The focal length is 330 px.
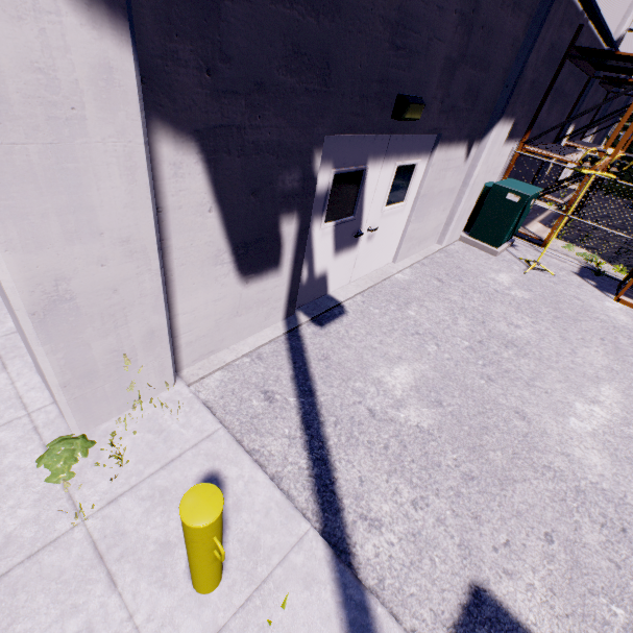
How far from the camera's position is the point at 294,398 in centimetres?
396

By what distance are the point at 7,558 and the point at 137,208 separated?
2.58 metres

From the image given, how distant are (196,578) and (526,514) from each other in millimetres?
3124

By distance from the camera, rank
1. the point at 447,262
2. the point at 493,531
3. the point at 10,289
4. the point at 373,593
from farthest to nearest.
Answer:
the point at 447,262 → the point at 493,531 → the point at 373,593 → the point at 10,289

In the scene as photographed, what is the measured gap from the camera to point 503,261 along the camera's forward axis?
8373 millimetres

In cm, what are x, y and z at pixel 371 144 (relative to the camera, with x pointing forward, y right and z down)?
(443, 74, -229)

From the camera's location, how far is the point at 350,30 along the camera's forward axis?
3134 mm

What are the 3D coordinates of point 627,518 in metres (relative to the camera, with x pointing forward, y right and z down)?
(3.51, 3.26, 2.12)

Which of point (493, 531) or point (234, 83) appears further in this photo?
point (493, 531)

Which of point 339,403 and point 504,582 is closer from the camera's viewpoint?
point 504,582

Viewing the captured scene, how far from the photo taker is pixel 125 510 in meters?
2.66

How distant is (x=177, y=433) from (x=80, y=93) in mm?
2738

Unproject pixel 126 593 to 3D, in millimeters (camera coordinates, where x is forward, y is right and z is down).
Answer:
(2281, -1288, 1881)

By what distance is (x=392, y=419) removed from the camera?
398 cm

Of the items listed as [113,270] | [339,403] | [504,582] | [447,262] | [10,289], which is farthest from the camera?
[447,262]

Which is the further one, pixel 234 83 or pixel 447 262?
pixel 447 262

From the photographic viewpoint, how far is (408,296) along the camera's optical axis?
245 inches

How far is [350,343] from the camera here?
4.91 meters

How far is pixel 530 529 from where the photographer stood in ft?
10.6

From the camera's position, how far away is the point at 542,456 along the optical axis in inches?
155

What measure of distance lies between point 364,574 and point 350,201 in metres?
4.30

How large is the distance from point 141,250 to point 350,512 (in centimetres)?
288

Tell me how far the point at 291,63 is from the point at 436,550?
4.43 m
